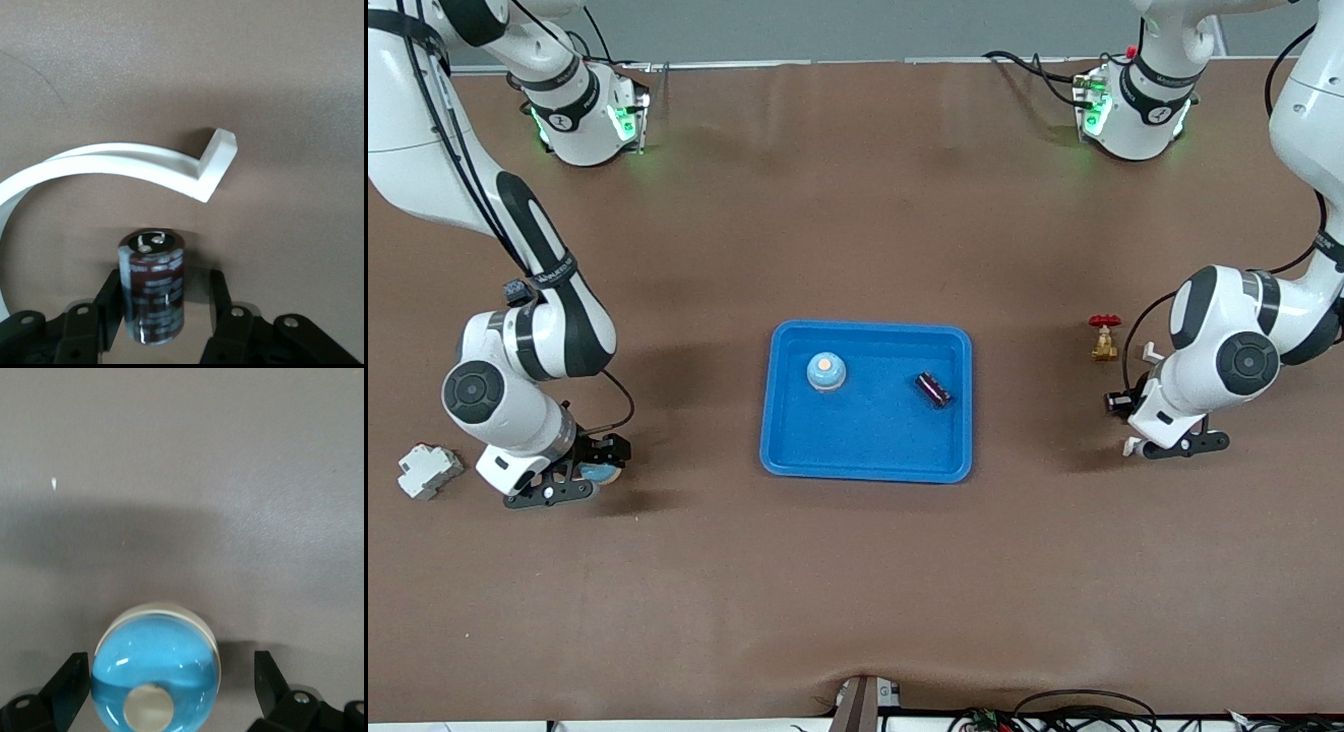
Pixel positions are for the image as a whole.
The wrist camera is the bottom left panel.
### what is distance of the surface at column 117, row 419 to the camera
Around 14.5 centimeters.

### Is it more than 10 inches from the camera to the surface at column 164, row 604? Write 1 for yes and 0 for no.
0

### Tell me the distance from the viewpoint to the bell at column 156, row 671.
Around 11.8 centimeters.

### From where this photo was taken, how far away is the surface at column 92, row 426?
Around 14.6 centimeters.

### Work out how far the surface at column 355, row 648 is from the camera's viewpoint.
Around 15.1 centimeters.

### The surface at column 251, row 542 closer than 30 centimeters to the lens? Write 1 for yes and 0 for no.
1

